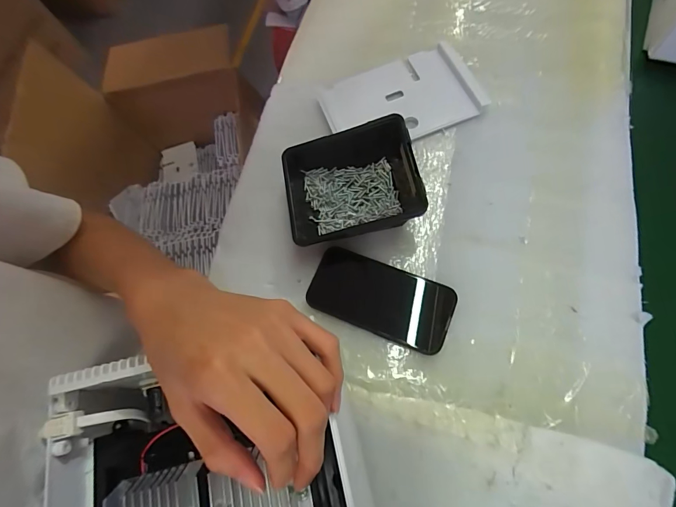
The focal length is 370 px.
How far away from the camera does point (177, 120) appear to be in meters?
1.226

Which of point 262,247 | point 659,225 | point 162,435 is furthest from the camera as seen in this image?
point 659,225

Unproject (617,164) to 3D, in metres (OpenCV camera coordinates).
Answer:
(0.322, -0.102, 0.421)

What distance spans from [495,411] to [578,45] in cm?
49.2

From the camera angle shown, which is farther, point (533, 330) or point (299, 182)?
point (299, 182)

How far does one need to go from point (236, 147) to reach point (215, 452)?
110.5 centimetres

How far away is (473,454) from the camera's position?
33.3 cm

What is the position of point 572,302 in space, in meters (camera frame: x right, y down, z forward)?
(0.238, 0.050, 0.370)

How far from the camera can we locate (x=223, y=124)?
1.190 m

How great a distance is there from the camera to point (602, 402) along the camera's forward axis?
331 mm

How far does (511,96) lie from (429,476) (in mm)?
446

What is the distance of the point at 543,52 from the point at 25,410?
681mm

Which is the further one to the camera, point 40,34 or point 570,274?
point 40,34

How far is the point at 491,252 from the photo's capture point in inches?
15.96

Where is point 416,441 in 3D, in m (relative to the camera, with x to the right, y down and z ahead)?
(0.074, 0.177, 0.345)

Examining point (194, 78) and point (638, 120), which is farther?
point (194, 78)

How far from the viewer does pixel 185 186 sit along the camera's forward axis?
1.139 meters

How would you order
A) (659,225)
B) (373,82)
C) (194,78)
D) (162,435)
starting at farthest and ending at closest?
(194,78), (659,225), (373,82), (162,435)

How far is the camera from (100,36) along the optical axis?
65.27 inches

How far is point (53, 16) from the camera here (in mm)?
1631

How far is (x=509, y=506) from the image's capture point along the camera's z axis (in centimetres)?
31.9

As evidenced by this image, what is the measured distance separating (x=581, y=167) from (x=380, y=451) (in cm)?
38.3

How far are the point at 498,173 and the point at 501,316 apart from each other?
16.9 cm
